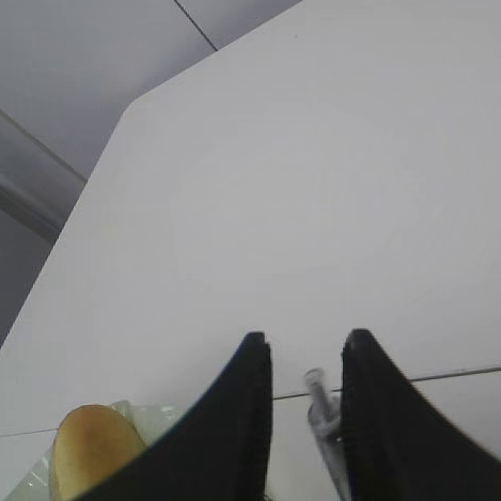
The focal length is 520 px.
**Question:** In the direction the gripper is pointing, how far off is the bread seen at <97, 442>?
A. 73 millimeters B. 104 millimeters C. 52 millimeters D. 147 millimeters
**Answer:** D

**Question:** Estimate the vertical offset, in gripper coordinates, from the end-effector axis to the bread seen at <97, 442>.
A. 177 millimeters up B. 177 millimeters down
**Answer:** B

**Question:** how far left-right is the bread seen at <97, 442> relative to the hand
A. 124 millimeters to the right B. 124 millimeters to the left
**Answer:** B

